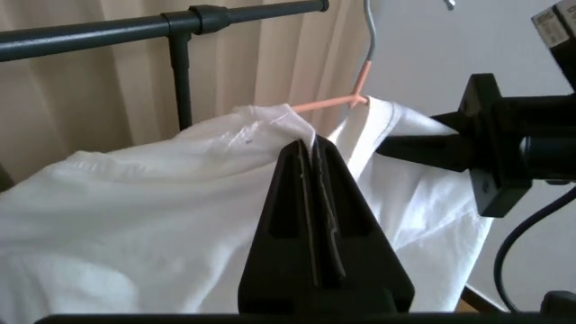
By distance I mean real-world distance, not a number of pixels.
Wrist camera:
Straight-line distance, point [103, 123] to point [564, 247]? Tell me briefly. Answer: The 3D distance between point [103, 123] and point [564, 247] comes to 149.6cm.
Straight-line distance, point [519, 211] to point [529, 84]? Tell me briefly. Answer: The 3D distance between point [519, 211] and point [529, 84] comes to 48.5cm.
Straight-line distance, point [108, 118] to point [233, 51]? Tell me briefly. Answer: The 3D distance between point [108, 118] and point [233, 51] comes to 30.5cm.
